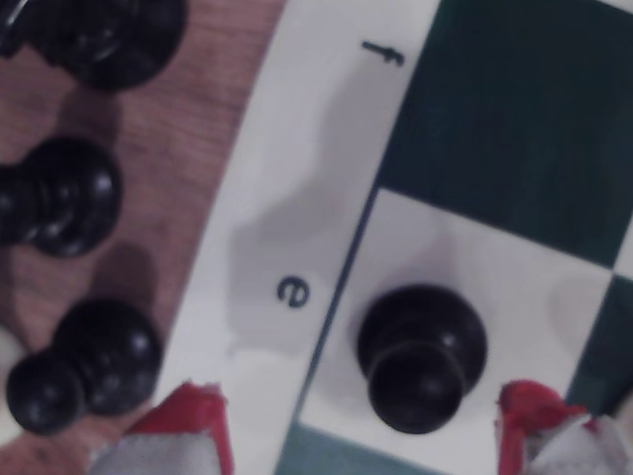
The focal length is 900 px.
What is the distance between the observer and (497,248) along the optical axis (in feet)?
0.423

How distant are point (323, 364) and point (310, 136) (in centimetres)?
3.4

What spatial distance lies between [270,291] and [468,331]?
3.0cm

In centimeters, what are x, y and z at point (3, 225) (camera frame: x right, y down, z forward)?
(-4.1, -0.1, 11.0)

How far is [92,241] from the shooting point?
0.446ft

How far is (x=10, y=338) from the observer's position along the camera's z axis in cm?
14.1

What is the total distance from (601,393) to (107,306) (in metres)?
0.077

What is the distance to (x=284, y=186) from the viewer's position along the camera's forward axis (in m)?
0.133

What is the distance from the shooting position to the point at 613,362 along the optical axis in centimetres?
12.8

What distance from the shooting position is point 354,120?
0.130 meters

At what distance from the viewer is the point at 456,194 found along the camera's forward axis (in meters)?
0.129

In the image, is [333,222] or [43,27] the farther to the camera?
[333,222]

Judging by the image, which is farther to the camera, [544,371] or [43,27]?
[544,371]

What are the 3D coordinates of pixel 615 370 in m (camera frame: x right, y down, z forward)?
(0.044, 0.020, 0.128)

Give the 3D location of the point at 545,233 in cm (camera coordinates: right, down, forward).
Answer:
(3.3, -0.1, 12.8)

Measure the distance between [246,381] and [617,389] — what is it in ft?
0.185

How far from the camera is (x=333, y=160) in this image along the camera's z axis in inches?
5.17

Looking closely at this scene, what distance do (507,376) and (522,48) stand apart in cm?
4.9

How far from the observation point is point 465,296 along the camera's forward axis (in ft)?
0.427

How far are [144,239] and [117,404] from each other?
0.026 m
